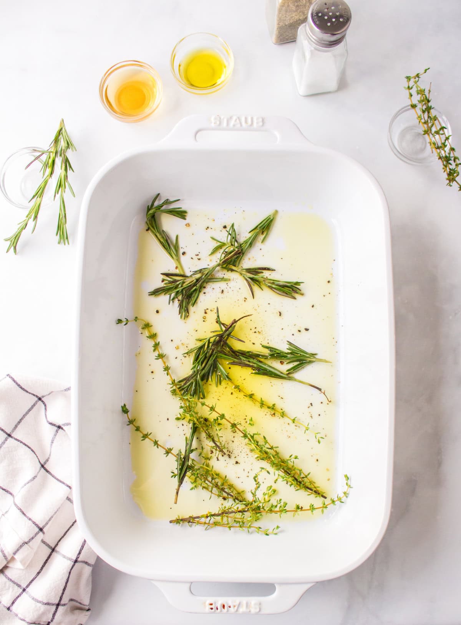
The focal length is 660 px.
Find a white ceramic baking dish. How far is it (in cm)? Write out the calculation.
Pixel: (114, 374)
Edge pixels: (230, 610), (237, 119)
Span in pixels = √((237 - 230)² + (610 - 119)²) = 491 px
Physical span ≈ 40.1 cm
Distance = focal length · physical span / span in pixels = 660 · 40.1 / 491 = 53.9 cm
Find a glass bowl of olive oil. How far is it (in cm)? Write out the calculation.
Pixel: (202, 62)
Edge pixels: (171, 55), (232, 69)
Span in pixels = √((232 - 171)² + (69 - 55)²) = 63 px
Physical span ≈ 5.5 cm
Distance = focal length · physical span / span in pixels = 660 · 5.5 / 63 = 57.6 cm
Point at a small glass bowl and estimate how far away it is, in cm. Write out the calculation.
Pixel: (126, 76)
Edge pixels: (100, 100), (158, 75)
Span in pixels = √((158 - 100)² + (100 - 75)²) = 63 px
Physical span ≈ 5.5 cm
Distance = focal length · physical span / span in pixels = 660 · 5.5 / 63 = 57.6 cm
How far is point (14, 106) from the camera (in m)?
0.591
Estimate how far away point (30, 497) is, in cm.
54.6
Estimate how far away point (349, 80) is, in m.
0.585
